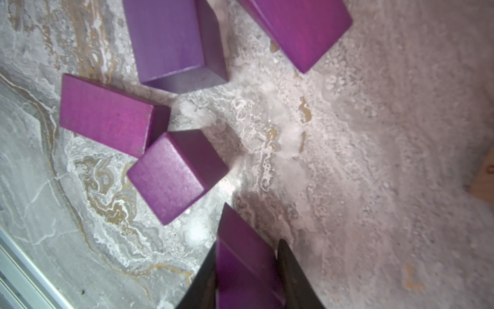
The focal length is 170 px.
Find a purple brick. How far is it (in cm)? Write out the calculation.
Position in the image: (179, 169)
Opposite edges: (153, 143), (198, 198)
Apparent size = √((198 - 153)² + (198 - 143)²) = 71 px
Real size ≈ 2.9 cm
Distance from the camera = focal length · real size / apparent size = 170 · 2.9 / 71 = 6.9 cm
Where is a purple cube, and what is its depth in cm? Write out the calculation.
Position in the image: (102, 113)
Opposite edges: (100, 143), (119, 89)
Apparent size = √((119 - 100)² + (143 - 89)²) = 57 px
Real size ≈ 3.0 cm
Distance from the camera = focal length · real size / apparent size = 170 · 3.0 / 57 = 8.9 cm
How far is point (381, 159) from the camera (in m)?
0.08
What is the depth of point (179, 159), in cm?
7.2
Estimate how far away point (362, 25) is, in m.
0.08
